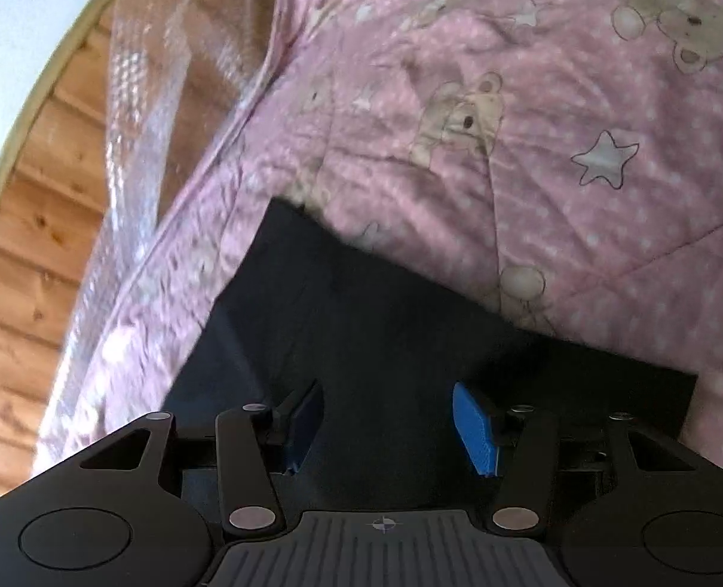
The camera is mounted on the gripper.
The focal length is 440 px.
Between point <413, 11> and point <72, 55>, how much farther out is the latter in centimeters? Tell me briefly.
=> Approximately 7.4 centimeters.
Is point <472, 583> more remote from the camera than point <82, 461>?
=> no
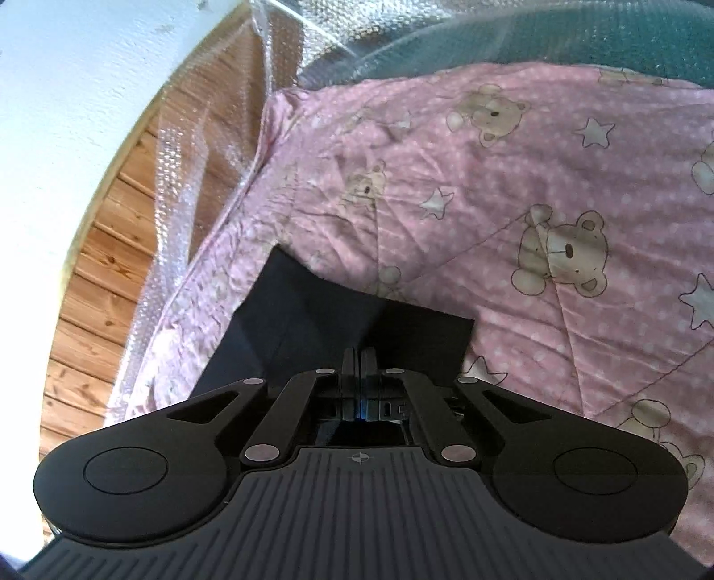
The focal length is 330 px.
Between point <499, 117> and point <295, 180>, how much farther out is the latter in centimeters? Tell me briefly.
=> Approximately 18.9 centimeters.
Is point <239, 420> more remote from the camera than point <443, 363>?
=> no
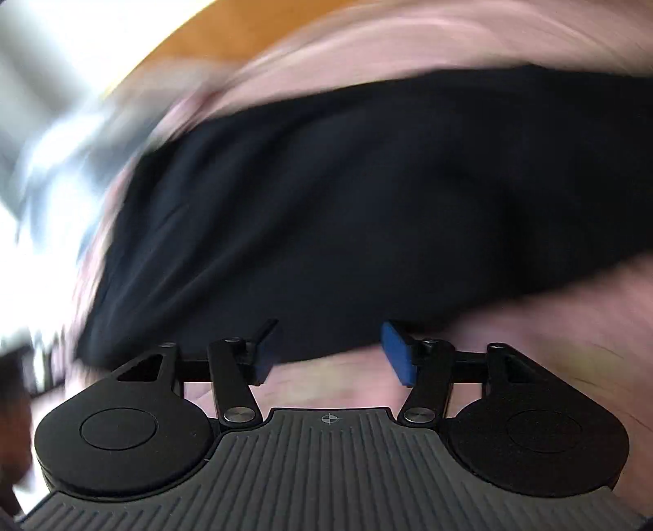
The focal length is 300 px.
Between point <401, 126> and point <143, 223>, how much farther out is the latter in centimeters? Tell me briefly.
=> Approximately 12.6 centimeters.
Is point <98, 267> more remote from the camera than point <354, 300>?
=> yes
